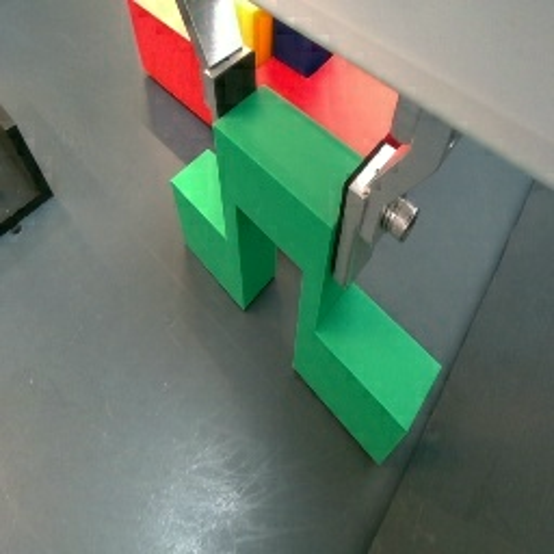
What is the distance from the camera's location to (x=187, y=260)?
0.231 metres

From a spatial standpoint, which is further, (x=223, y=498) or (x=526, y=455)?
(x=223, y=498)

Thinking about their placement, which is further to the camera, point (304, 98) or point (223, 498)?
point (304, 98)

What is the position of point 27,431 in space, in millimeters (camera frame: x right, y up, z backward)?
(-132, -63, -181)

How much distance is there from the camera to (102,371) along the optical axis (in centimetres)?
19.6

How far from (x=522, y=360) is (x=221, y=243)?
16.5 cm

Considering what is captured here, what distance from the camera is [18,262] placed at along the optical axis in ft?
0.743

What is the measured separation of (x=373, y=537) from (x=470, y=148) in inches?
9.78

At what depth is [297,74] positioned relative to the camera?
0.232 metres

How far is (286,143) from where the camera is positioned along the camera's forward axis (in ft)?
0.454

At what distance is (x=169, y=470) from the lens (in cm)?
17.5

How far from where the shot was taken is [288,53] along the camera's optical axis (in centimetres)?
23.1

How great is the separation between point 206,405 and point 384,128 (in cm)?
16.4

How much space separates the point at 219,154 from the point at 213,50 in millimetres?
32

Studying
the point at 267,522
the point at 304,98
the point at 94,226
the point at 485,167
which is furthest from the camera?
the point at 485,167

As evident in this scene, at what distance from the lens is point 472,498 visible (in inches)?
5.61

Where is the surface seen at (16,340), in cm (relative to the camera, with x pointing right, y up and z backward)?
(-15.5, -2.9, -20.3)

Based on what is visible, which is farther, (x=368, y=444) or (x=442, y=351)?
(x=442, y=351)

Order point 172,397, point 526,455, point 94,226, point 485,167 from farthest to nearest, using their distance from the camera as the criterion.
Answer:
point 485,167 > point 94,226 > point 172,397 > point 526,455

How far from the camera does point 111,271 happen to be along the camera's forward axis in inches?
8.87

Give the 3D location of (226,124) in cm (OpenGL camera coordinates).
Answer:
(-1.9, 4.9, -14.4)

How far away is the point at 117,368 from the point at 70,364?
0.029 metres

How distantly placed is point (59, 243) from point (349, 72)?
0.221 m
